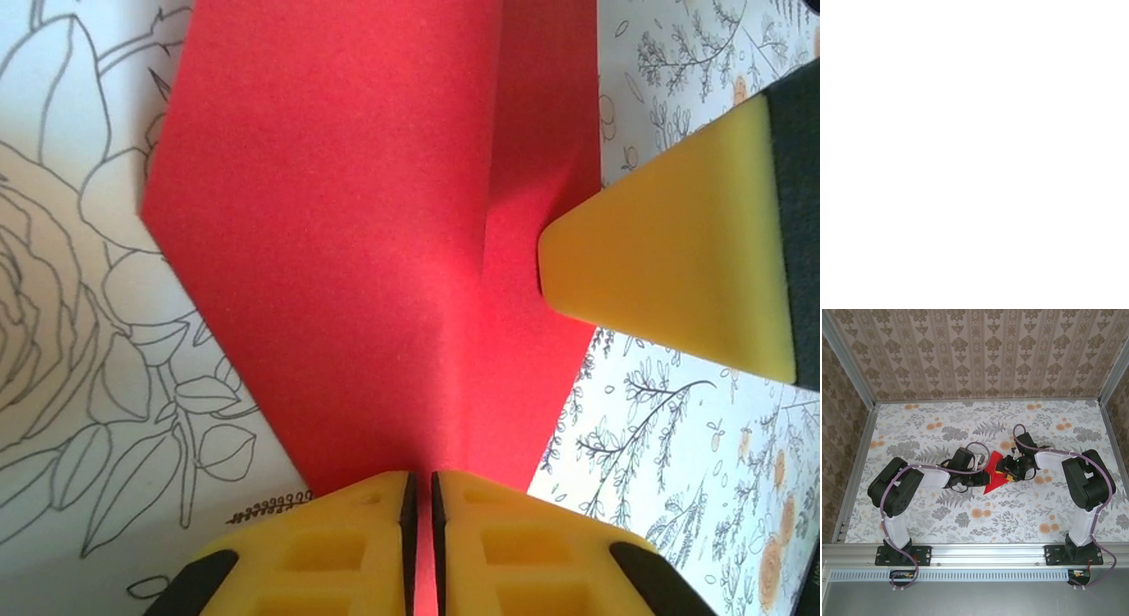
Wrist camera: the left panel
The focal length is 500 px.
Input: What is the Euclidean distance from the gripper fingertips to the paper at [373, 231]?
Output: Something like 4.9 cm.
